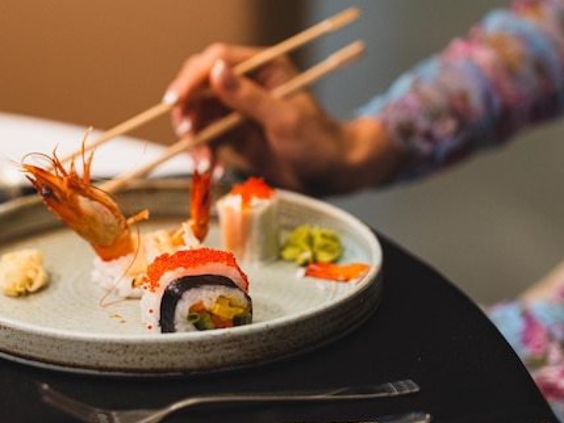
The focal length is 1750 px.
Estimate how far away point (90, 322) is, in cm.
93.9
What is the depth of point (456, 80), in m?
1.375
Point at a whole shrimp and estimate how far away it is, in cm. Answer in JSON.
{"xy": [113, 222], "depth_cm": 96.3}
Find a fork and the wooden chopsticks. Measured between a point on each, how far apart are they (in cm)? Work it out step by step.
Fork: pixel (159, 414), depth ~ 83.0 cm
Wooden chopsticks: pixel (238, 68), depth ~ 122.9 cm
Offset in the image plane ~ 21.2 cm
Depth offset = 122.9 - 83.0 = 39.9 cm
Distance = sqrt(offset in the image plane**2 + depth offset**2) = sqrt(21.2**2 + 39.9**2) = 45.2 cm
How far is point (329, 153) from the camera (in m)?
1.280
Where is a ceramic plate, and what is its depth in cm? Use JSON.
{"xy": [117, 323], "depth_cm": 93.5}
